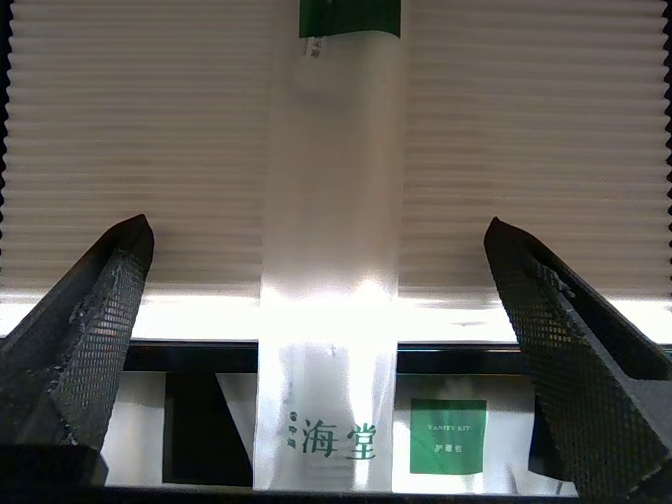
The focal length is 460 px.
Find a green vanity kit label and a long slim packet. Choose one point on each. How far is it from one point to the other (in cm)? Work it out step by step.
Green vanity kit label: pixel (447, 436), depth ≈ 17.2 cm
Long slim packet: pixel (330, 280), depth ≈ 11.8 cm
Difference in the image plane ≈ 8.0 cm
Depth difference = 17.2 - 11.8 = 5.4 cm
Distance = sqrt(difference in the image plane^2 + depth difference^2) = sqrt(8.0^2 + 5.4^2) = 9.7 cm
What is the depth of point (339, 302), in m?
0.118
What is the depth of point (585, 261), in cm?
13.3
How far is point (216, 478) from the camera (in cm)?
17.3
